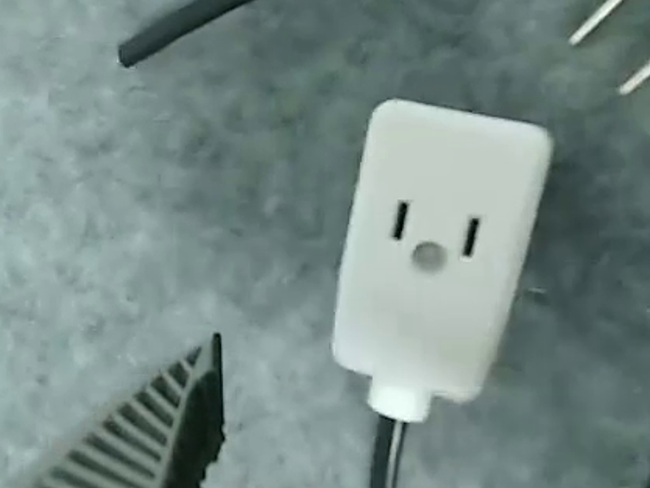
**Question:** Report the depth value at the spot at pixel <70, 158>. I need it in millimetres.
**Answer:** Around 162 mm.

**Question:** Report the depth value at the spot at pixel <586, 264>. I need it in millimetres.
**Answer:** Around 136 mm.

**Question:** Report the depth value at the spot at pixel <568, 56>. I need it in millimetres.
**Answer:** Around 132 mm.

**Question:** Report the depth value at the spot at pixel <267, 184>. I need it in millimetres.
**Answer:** Around 150 mm.

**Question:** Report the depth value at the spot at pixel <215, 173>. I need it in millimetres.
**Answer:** Around 153 mm.

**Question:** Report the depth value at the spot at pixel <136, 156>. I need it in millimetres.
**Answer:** Around 157 mm.

